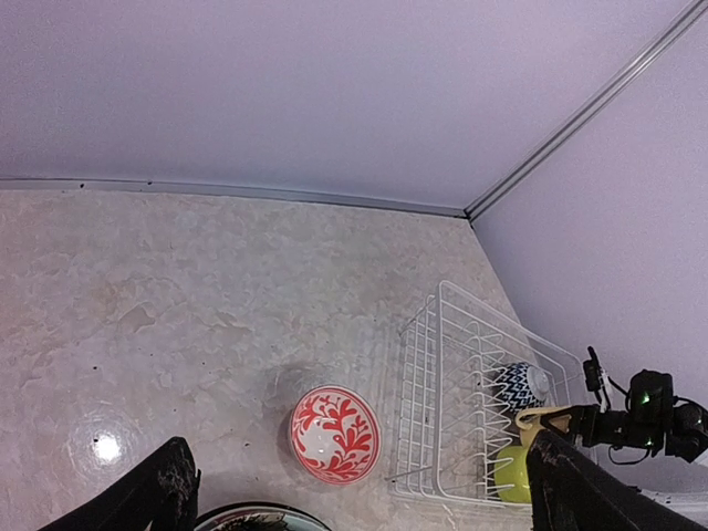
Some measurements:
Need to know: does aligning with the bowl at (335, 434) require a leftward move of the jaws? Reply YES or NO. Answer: YES.
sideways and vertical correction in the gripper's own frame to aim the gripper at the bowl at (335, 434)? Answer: 2.3 cm to the left / 29.0 cm down.
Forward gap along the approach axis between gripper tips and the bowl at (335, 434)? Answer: 24.7 cm.
